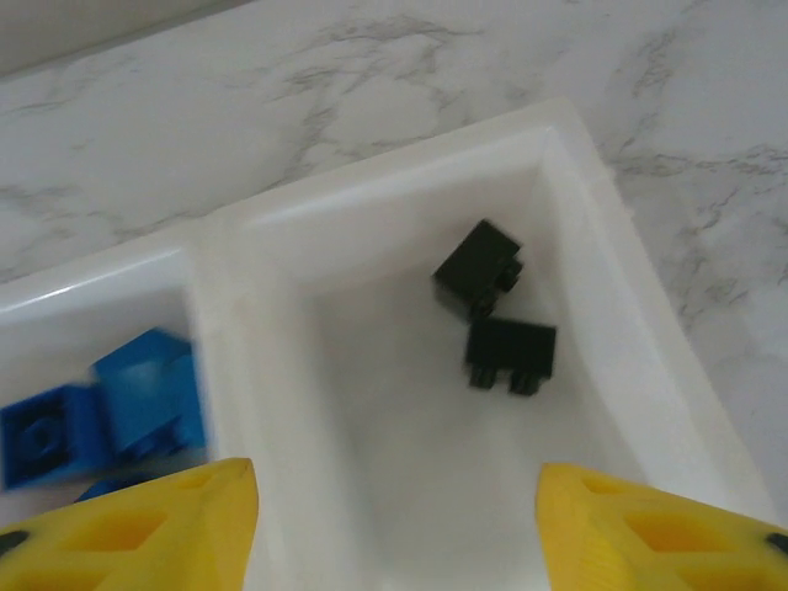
Q: If the smaller blue brick located at (x=56, y=440) slid steadily rightward across the picture while the small black plastic brick located at (x=501, y=345) stayed put, would their side-to-side gap shrink at first?
A: yes
Q: Would nudging the camera leftward bring the smaller blue brick located at (x=56, y=440) closer to the middle of the view?
A: yes
